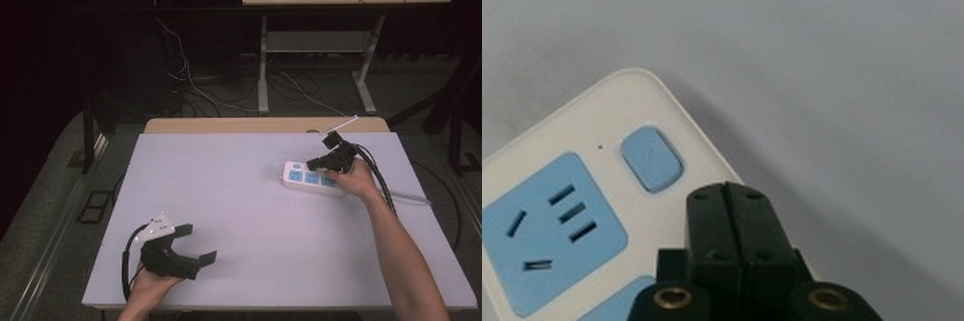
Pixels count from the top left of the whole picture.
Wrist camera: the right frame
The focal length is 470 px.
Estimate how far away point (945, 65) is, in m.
0.146
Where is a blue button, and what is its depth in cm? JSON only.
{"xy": [650, 158], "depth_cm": 12.3}
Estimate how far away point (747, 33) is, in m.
0.166
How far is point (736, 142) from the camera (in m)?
0.152
